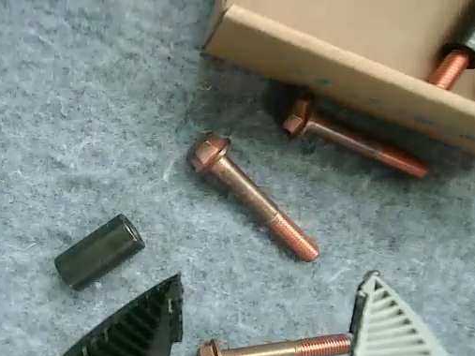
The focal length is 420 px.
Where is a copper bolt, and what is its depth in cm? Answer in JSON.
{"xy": [209, 156], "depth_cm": 17.0}
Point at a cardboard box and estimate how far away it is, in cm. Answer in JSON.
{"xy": [384, 69], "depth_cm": 13.6}
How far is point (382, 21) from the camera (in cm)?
18.3
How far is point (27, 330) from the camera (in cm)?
18.8
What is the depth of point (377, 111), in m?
0.178
